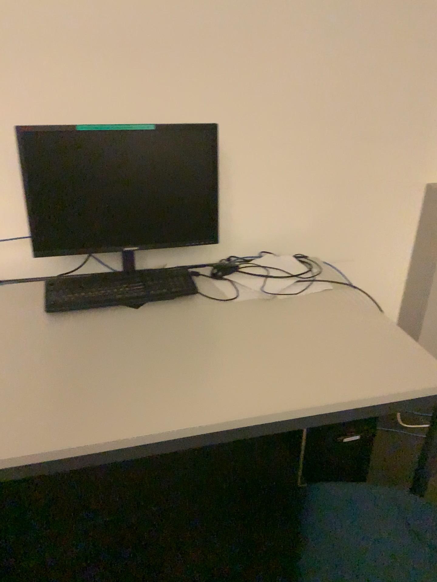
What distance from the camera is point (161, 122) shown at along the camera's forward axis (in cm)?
157

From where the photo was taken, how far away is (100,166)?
53.5 inches

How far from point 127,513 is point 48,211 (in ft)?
3.42

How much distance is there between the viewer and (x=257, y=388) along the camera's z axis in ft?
3.66

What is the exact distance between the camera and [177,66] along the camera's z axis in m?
1.54

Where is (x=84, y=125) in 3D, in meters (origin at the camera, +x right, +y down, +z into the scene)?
(-0.39, -0.47, 1.42)

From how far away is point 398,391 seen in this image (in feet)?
3.71

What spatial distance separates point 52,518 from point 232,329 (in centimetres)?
93

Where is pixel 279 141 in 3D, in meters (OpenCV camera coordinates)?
(0.22, -0.51, 1.73)

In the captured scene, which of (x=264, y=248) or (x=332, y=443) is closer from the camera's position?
(x=332, y=443)

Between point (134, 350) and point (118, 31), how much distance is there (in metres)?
0.95

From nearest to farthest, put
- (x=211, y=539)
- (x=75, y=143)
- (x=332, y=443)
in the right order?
(x=75, y=143) < (x=211, y=539) < (x=332, y=443)

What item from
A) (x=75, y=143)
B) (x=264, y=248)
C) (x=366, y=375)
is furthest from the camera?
(x=264, y=248)

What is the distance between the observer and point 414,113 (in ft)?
5.99

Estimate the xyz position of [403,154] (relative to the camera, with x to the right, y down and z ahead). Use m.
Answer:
(0.72, -0.51, 1.89)

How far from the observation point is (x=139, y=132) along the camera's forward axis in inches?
53.8

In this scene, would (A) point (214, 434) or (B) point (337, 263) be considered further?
(B) point (337, 263)

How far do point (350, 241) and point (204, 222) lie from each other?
770 mm

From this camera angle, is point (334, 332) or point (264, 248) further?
point (264, 248)

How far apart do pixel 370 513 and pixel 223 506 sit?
2.47 feet

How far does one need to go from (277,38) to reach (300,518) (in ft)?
4.64

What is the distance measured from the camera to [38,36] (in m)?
1.40

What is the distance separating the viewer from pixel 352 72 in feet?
5.56
